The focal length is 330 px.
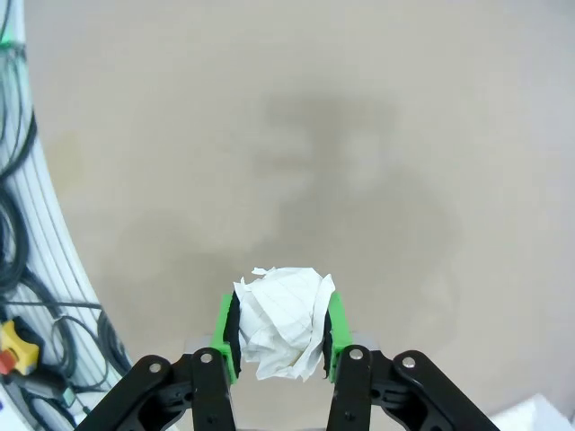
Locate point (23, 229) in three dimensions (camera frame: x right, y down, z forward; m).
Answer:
(-0.411, 0.010, 0.388)

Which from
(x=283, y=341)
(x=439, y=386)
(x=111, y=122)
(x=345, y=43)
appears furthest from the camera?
(x=111, y=122)

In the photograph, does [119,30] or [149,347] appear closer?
[119,30]

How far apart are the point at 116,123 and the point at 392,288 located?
0.225 m

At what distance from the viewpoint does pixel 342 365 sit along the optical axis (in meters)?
0.095

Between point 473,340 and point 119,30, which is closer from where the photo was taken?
point 119,30

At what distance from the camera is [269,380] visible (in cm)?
24.2

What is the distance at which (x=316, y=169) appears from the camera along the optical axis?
0.650 ft

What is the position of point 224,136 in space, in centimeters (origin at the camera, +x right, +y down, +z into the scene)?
(-4.0, -5.4, 19.8)

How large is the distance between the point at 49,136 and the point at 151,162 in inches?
4.11

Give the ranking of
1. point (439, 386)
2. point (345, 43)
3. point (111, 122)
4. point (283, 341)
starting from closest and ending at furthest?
point (439, 386)
point (283, 341)
point (345, 43)
point (111, 122)

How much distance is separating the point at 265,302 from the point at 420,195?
124mm

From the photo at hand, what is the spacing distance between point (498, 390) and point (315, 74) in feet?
1.003

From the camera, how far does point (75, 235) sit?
0.226m

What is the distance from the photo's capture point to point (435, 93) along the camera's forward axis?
17.9 centimetres

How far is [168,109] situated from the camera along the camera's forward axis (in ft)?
0.644

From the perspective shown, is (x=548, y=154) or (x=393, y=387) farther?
(x=548, y=154)

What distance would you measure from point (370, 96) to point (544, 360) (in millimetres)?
285

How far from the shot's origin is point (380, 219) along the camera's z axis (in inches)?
7.97

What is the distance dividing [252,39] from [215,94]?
42 mm

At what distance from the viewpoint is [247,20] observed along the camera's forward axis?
177 millimetres

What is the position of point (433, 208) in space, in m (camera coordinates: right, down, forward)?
(0.094, -0.009, 0.198)

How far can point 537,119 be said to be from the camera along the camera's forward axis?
173 millimetres
